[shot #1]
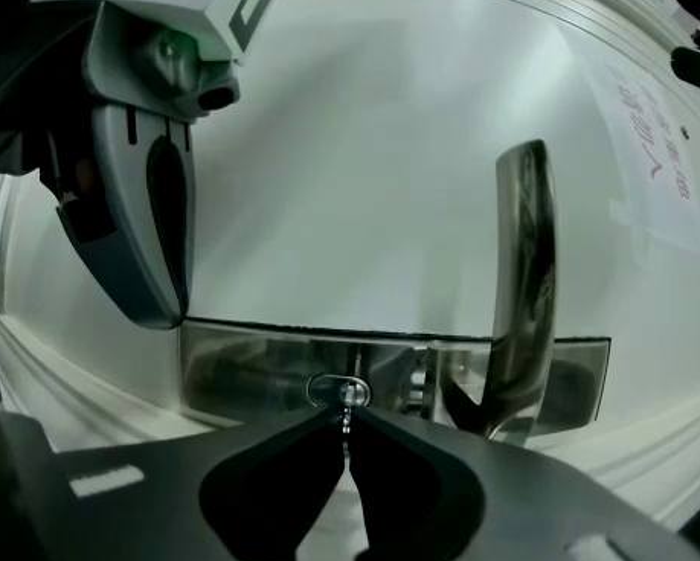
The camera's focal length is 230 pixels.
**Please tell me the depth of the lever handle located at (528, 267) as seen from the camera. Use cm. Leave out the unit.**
7.2

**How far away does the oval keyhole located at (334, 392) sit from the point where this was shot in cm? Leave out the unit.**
13.0

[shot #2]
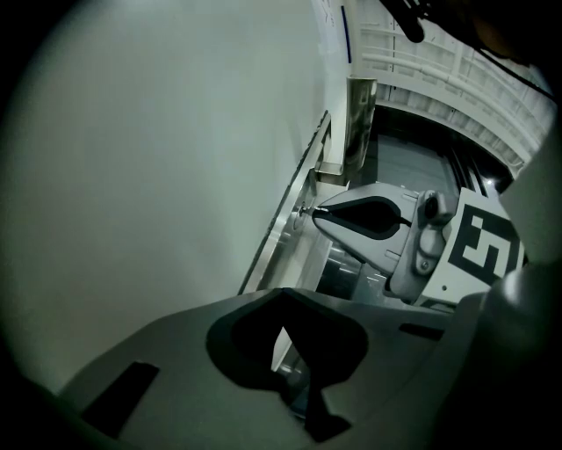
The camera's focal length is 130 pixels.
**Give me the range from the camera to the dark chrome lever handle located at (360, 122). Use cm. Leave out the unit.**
9.4

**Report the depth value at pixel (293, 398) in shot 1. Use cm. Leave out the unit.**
13.4

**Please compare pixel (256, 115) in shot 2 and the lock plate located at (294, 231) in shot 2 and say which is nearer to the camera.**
pixel (256, 115) in shot 2

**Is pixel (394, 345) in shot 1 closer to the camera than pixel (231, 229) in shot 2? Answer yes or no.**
No.

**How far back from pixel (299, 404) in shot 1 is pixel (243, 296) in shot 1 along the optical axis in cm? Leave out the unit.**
2.2

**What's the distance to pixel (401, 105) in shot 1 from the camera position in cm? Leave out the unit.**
15.3

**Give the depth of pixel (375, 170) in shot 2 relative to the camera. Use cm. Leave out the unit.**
67.9

